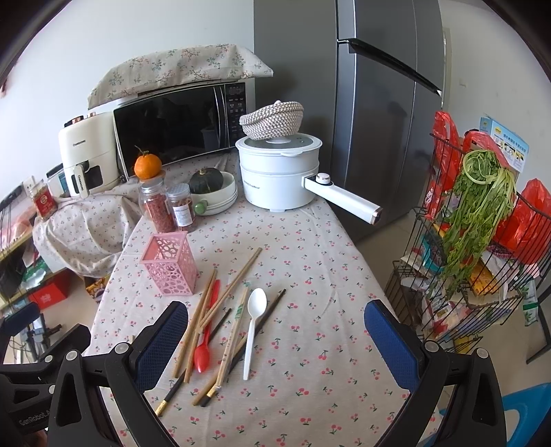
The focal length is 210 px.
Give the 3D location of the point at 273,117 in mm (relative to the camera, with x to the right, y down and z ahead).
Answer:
(-8, -300, 451)

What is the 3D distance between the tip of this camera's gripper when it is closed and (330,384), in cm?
21.0

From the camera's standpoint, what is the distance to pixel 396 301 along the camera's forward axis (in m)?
0.519

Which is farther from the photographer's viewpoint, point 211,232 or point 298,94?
point 298,94

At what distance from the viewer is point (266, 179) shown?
1.667ft

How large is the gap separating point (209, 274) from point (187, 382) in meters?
0.223

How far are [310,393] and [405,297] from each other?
1.220 ft

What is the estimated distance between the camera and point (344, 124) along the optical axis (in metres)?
0.536

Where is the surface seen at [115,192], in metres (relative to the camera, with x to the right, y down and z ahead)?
(-0.556, -0.171, 0.561)

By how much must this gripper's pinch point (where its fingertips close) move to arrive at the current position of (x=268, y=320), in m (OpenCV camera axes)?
(-0.015, 0.093, 0.206)

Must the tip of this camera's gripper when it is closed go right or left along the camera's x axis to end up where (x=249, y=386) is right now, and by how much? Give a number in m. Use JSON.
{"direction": "left", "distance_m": 0.039}

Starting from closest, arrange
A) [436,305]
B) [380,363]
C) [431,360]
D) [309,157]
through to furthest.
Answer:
[431,360]
[380,363]
[436,305]
[309,157]

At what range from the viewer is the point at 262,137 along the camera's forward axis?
0.496 meters

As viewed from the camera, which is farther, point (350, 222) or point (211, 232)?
point (350, 222)

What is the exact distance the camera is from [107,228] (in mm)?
576

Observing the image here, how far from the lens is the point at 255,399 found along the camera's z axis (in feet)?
0.753

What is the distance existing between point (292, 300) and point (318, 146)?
379 millimetres

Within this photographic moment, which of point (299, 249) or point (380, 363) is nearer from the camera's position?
point (380, 363)

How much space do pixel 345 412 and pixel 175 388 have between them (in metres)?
0.241

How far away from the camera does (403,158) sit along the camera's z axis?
0.756m

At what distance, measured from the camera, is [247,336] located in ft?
1.011

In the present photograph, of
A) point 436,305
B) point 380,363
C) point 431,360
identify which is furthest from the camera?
point 436,305

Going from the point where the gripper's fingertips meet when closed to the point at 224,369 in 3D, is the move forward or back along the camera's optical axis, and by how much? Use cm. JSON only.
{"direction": "forward", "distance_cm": 12.7}

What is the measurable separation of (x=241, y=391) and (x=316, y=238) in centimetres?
36.4

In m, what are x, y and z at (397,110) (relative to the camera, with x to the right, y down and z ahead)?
(0.446, -0.487, 0.578)

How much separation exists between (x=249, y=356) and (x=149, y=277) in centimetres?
28.4

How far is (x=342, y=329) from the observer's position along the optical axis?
0.313m
